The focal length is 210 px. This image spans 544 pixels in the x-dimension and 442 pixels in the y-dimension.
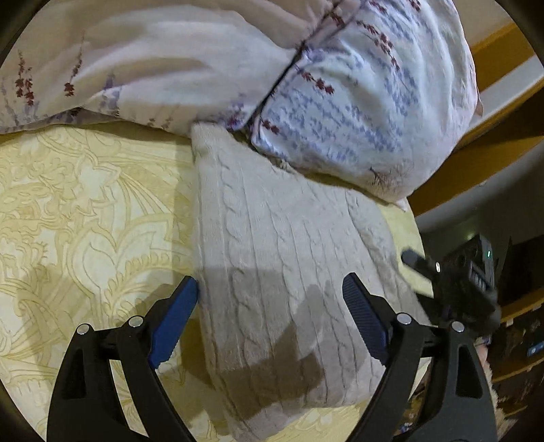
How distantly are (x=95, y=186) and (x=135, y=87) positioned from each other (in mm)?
74

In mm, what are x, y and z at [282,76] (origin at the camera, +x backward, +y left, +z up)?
(-167, -11, 139)

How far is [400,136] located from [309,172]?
12.3 cm

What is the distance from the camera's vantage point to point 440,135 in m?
0.211

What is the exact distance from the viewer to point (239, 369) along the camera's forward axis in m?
0.089

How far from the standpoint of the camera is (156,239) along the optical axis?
12.4cm

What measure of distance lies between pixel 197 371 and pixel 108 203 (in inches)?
4.91

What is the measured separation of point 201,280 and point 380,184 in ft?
0.923

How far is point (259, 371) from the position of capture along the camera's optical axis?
9.2 centimetres

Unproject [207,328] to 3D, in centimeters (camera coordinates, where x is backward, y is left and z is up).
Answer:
(-9.6, 3.3, -5.6)

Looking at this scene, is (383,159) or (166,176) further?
(383,159)

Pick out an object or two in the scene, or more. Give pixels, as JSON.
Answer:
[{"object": "cream cable-knit sweater", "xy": [282, 258]}, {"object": "yellow patterned bedspread", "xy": [85, 211]}]

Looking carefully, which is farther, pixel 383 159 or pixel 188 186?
pixel 383 159

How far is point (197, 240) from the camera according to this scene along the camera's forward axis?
0.119 m

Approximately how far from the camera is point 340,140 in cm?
19.7

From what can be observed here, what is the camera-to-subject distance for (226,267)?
116 millimetres

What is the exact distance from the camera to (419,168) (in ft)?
0.864

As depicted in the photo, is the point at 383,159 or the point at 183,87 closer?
the point at 183,87
